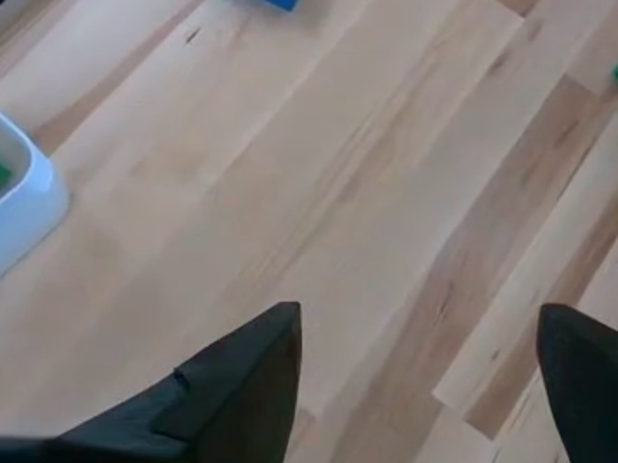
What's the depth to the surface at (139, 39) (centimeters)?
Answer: That's 37.5 centimeters.
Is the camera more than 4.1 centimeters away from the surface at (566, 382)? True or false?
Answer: True
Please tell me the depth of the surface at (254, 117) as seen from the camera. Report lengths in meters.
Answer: I'd say 0.360 meters.
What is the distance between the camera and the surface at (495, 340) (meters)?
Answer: The surface at (495, 340) sits about 0.322 meters away.
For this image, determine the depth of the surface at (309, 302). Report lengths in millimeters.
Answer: Estimated at 331 millimeters.
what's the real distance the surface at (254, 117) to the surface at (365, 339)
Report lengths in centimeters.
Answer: The distance is about 15.4 centimeters.
